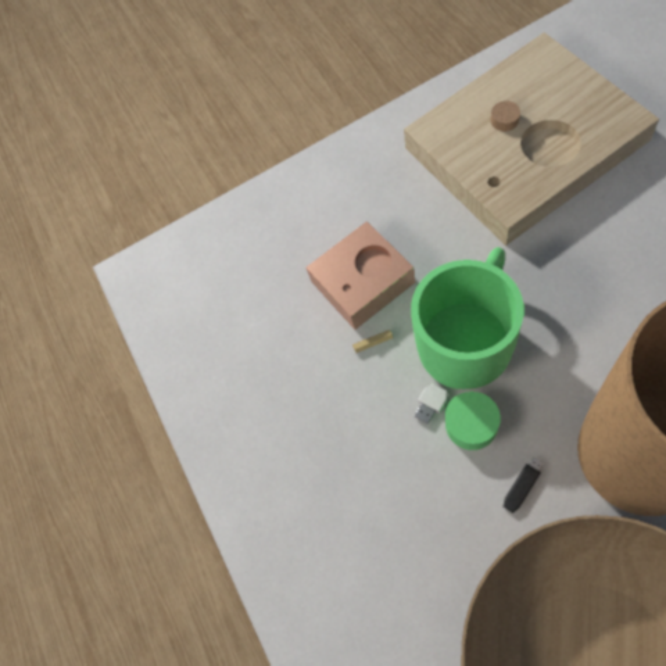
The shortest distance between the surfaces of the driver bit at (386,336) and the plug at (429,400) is 5.0 centimeters.
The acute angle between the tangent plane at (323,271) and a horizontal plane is 1 deg.
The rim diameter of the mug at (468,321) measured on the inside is 6.8 centimeters.
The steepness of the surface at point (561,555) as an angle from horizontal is 37 deg.
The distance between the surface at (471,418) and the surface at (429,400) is 3.7 centimeters.
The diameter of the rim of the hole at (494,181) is 1.1 centimeters.
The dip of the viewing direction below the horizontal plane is 65 deg.
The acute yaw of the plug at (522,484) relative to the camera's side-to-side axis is 54 deg.
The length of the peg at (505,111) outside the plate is 1.1 centimeters.
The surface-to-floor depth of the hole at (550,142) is 1.1 centimeters.
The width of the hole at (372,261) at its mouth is 3.0 centimeters.
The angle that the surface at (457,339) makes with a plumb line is 90 deg.
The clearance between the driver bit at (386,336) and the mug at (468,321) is 1.9 centimeters.
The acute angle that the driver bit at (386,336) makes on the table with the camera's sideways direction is 20 deg.
